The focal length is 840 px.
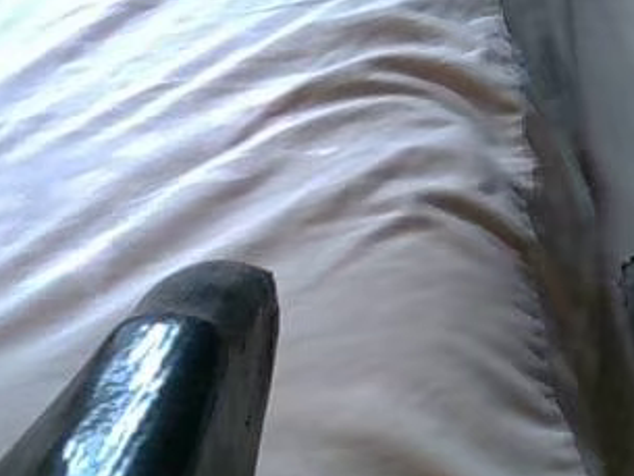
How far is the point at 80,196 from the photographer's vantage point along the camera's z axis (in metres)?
0.398

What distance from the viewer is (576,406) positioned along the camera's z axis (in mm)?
300

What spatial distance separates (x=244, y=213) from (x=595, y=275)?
6.82 inches

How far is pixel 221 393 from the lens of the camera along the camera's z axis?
0.072 meters

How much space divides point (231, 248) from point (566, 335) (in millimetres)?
139

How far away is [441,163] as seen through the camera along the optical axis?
0.352 metres

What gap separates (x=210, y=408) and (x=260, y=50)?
0.407 metres

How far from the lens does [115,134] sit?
43.2cm

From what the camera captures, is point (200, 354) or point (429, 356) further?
point (429, 356)

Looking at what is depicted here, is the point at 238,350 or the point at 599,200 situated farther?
the point at 599,200

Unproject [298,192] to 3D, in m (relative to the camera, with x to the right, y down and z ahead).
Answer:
(-0.007, -0.019, 0.360)

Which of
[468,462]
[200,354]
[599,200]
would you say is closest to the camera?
[200,354]

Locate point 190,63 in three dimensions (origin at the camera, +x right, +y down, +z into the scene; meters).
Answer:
(-0.067, -0.094, 0.469)

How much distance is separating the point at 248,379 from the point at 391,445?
0.179 m

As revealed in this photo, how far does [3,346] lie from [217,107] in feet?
0.512

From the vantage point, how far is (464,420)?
0.258 m

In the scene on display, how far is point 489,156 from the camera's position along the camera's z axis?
1.182ft

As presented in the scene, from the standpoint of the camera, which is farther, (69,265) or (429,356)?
(69,265)

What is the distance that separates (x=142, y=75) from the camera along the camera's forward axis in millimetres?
471

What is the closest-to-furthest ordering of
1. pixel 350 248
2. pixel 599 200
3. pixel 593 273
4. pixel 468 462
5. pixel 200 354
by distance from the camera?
pixel 200 354 → pixel 468 462 → pixel 350 248 → pixel 593 273 → pixel 599 200

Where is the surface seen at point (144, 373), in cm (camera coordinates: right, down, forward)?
(-1.4, 1.1, 7.0)

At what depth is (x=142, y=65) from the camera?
1.572ft
